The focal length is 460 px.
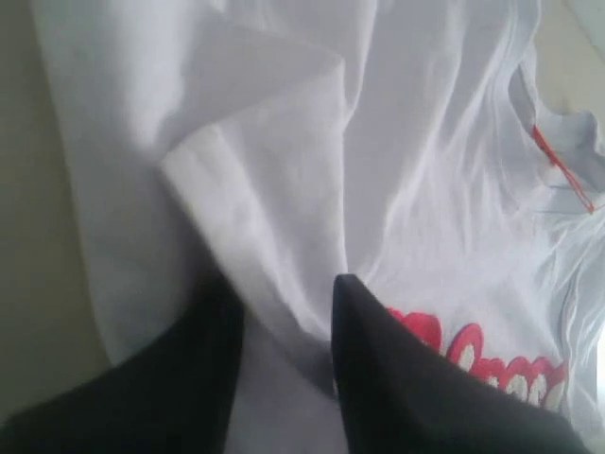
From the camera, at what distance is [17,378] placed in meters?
0.100

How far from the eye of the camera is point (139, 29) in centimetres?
9.8

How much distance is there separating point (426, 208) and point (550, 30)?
169 millimetres

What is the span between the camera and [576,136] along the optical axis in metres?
0.316

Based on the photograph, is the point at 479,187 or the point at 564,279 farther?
the point at 564,279

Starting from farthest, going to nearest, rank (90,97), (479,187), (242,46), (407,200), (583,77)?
(583,77), (479,187), (407,200), (242,46), (90,97)

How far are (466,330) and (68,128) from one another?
0.208 m

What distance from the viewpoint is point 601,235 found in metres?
0.341

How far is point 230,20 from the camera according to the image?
11.8 cm

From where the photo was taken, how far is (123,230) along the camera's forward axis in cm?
10.7

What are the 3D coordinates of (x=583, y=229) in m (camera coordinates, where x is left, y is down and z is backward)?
(-0.188, 0.016, -0.313)

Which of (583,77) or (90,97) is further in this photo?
(583,77)

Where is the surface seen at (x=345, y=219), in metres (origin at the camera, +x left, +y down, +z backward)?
(-0.015, 0.005, -0.154)

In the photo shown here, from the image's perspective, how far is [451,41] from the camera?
181mm

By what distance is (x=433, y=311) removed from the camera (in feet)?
0.698

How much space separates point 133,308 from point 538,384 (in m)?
0.302

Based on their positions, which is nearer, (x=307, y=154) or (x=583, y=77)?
(x=307, y=154)

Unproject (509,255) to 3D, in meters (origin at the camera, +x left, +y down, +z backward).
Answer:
(-0.117, 0.028, -0.261)

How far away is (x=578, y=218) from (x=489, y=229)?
0.334ft

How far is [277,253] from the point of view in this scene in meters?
0.127

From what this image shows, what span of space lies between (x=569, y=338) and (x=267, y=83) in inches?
13.33

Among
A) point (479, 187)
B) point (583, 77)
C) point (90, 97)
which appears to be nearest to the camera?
point (90, 97)

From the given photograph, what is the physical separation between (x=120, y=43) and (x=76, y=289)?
55 mm
